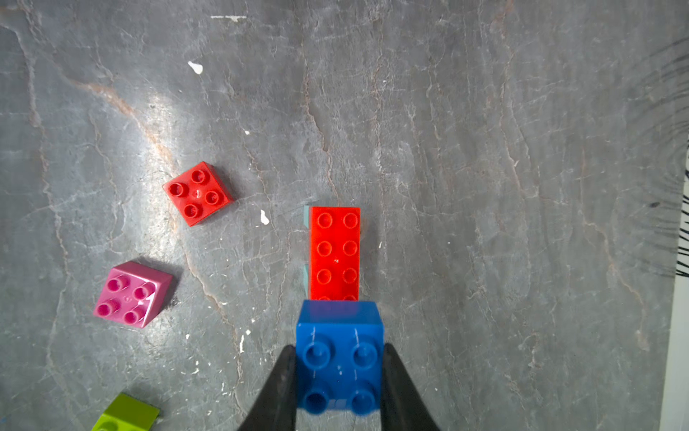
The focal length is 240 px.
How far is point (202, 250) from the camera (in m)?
0.189
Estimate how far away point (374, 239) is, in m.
0.219
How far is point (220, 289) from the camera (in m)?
0.193
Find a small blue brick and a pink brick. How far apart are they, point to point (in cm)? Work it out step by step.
Small blue brick: at (341, 329), depth ≈ 8.8 cm
Pink brick: at (135, 289), depth ≈ 16.0 cm
Difference in the image plane ≈ 13.6 cm
Depth difference = 16.0 − 8.8 = 7.2 cm
Distance = √(difference in the image plane² + depth difference²) = √(13.6² + 7.2²) = 15.4 cm
